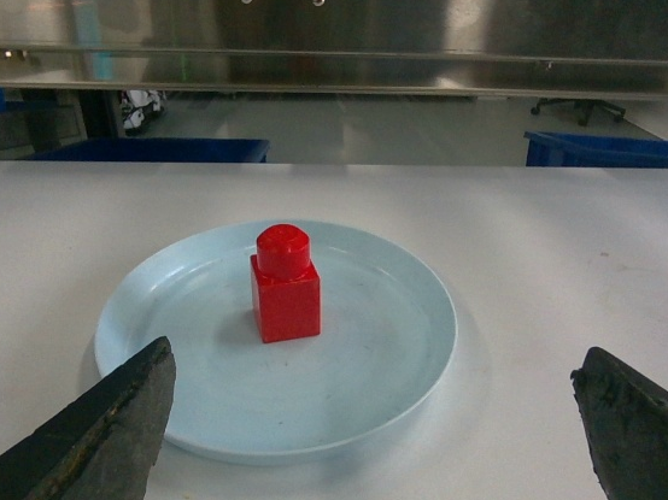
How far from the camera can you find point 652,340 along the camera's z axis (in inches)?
11.26

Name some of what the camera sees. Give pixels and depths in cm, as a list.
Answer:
- pale blue round plate [398,359]: 25.3 cm
- red plastic brick [286,286]: 24.1 cm

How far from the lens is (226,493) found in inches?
7.75

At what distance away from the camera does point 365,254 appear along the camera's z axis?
1.063ft

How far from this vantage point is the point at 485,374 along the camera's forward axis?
0.829 feet

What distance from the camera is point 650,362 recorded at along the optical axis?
0.270 metres

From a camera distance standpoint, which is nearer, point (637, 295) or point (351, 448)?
point (351, 448)

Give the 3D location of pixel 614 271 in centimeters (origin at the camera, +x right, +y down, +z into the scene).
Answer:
(20.3, 1.6, 34.8)

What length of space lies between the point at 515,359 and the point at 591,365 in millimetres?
178

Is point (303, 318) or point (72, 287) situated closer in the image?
point (303, 318)

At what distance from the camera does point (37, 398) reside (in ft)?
0.761

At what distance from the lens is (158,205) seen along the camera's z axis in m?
0.408

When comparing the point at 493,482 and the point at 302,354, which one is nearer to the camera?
the point at 493,482

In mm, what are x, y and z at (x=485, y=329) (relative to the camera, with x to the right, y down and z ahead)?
(89, 47, 283)

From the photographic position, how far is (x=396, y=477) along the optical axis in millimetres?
204

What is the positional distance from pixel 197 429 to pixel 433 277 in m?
0.154

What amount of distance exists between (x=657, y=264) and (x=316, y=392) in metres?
0.285

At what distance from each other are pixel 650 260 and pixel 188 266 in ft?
1.100
